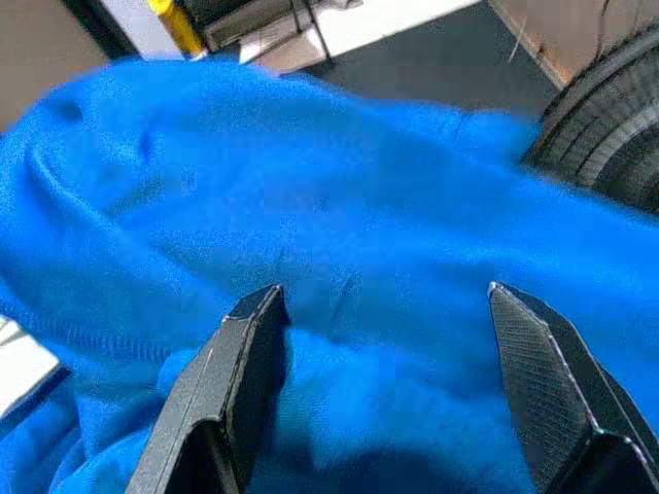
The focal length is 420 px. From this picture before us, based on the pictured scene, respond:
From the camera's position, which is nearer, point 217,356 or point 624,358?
point 217,356

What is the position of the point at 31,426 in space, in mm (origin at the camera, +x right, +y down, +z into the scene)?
(-99, 59, 138)

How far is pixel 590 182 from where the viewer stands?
17.00 inches

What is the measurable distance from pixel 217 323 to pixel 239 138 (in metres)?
0.056

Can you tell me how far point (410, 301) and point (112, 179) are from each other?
0.095 m

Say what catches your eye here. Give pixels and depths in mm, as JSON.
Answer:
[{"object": "blue shirt", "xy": [340, 216], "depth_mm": 119}]

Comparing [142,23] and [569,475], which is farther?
[142,23]

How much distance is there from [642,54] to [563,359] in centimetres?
38.3

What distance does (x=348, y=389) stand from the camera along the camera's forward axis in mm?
95

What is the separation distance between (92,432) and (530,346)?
114 mm

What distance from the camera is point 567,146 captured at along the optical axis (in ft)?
1.342

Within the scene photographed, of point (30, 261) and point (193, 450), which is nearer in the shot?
point (193, 450)

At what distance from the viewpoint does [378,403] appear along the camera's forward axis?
93 mm

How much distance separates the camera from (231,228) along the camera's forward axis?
4.65 inches

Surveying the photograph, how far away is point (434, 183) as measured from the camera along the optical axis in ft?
0.393

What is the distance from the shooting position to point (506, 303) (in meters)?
0.100

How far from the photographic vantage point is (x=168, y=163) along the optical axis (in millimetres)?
128

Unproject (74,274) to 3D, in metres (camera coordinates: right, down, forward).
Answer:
(-0.072, 0.007, 0.117)
